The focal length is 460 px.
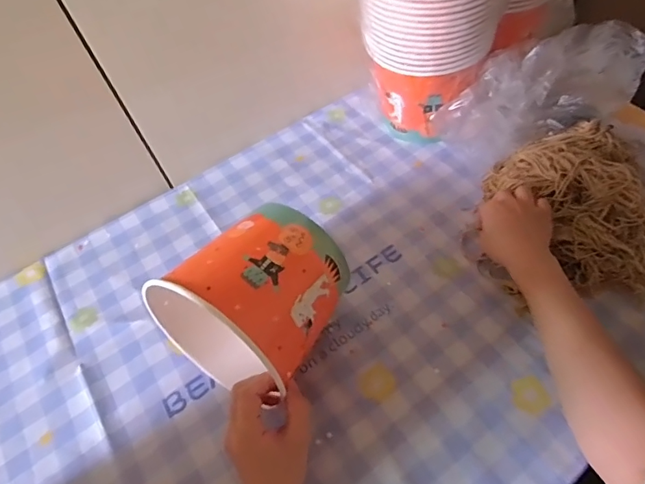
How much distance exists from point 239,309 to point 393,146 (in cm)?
39.0

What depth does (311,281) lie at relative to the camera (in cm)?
43.2

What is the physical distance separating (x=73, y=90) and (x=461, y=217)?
676 mm

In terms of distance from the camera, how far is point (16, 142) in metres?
0.789

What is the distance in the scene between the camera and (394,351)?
50.1 cm

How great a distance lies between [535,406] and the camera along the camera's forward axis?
451mm

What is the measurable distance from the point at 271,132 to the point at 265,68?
0.316 ft

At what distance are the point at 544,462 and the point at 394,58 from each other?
46.3 centimetres

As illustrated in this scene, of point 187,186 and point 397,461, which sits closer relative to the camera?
point 397,461

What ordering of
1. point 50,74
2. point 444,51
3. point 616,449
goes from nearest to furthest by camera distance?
point 616,449
point 444,51
point 50,74

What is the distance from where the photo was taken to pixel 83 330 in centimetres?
57.2

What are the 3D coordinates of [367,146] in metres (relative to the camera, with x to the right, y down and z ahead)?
(0.070, -0.145, 0.679)

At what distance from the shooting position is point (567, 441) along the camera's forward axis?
0.429m

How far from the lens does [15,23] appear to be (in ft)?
2.404

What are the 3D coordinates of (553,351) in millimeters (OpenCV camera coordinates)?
(218, 101, 428)

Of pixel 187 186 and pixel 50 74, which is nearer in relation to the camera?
pixel 187 186

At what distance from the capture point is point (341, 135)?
0.705 meters

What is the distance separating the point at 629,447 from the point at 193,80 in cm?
64.8

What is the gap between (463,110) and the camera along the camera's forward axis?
1.849 ft

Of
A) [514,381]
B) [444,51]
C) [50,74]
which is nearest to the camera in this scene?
[514,381]

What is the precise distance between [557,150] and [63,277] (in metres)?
0.637

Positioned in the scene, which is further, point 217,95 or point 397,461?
point 217,95

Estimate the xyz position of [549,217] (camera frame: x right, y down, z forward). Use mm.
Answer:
(249, -28, 486)
